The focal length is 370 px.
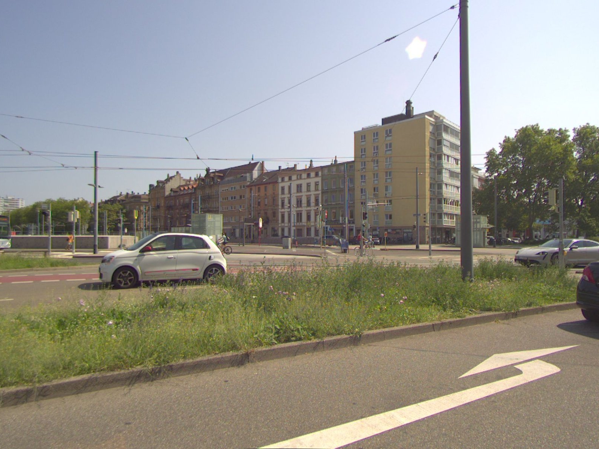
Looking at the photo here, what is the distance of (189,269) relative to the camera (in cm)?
1073

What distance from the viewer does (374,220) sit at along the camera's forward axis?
75.5 m

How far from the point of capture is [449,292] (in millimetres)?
6885

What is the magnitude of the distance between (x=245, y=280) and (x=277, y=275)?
67 cm

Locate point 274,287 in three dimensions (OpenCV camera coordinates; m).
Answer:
(-0.49, 1.17, 7.10)

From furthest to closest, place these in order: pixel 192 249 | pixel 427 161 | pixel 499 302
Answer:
pixel 427 161 → pixel 192 249 → pixel 499 302

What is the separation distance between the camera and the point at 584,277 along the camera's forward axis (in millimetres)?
6353

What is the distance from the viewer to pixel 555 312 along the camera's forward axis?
6843 mm

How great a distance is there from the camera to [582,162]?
60.2m

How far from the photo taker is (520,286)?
8.20 m

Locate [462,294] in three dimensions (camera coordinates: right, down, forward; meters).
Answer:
(2.98, 1.24, 6.83)

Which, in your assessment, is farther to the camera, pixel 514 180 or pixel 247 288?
pixel 514 180

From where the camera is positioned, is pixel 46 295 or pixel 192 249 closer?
pixel 46 295

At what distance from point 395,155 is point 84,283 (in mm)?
68341

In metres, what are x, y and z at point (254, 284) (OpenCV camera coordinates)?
(-0.92, 1.17, 7.48)

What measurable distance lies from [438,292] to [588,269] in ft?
7.80

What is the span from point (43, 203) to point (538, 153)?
64253mm

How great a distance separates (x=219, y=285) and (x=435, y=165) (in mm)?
70577

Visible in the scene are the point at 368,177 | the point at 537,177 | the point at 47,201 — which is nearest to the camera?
the point at 47,201

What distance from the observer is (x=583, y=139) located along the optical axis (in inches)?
2504

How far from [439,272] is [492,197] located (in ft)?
199

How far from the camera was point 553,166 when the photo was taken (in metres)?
58.0

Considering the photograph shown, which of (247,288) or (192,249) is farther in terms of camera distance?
(192,249)
